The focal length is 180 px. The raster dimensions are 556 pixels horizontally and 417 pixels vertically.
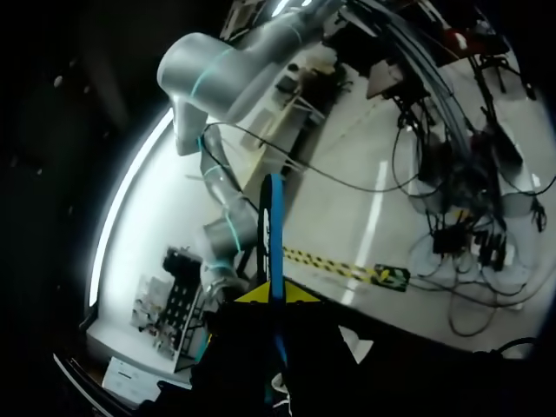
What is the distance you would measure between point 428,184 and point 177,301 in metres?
3.140

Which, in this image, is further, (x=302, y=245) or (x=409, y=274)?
(x=302, y=245)

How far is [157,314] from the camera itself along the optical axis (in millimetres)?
2373

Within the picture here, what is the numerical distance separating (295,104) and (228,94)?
358.2cm

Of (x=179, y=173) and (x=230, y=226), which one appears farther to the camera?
(x=179, y=173)

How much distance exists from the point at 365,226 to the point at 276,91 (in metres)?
3.630

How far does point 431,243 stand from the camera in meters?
0.729

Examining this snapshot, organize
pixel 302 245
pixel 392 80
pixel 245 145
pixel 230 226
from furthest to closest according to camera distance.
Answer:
pixel 245 145 → pixel 302 245 → pixel 392 80 → pixel 230 226

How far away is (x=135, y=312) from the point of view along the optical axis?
220.7cm

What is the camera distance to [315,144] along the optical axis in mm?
3101

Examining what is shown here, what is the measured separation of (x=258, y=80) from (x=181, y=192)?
298.8 cm

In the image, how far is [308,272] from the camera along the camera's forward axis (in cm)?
173.5

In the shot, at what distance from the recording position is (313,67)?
8.843 ft

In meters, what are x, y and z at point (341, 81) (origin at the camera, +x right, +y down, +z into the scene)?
(1.430, -2.997, 3.198)

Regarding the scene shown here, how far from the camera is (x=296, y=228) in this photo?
236.1 centimetres

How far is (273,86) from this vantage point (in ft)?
11.370

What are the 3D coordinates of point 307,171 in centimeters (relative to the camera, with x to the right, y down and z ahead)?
(45.5, -67.0, 288.5)

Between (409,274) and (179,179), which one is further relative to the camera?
(179,179)

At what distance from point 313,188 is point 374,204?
3.786 ft

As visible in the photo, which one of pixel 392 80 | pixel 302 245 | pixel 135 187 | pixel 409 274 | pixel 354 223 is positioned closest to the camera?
pixel 392 80

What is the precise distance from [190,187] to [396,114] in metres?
3.157

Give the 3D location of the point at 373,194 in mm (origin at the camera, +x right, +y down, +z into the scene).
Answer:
(835, -169, 1470)

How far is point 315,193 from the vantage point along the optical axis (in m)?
2.353
